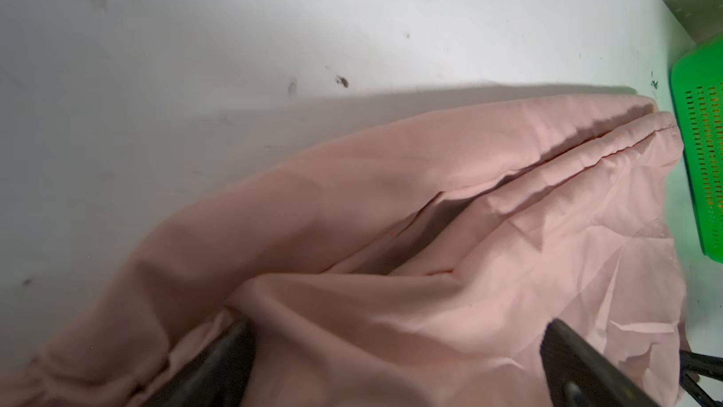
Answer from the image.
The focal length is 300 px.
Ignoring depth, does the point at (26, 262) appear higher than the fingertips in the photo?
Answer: Yes
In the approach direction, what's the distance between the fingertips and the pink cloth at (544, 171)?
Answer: 4.2in
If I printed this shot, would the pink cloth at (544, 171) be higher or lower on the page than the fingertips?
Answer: Higher
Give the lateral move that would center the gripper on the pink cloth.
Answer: Right 3.8in
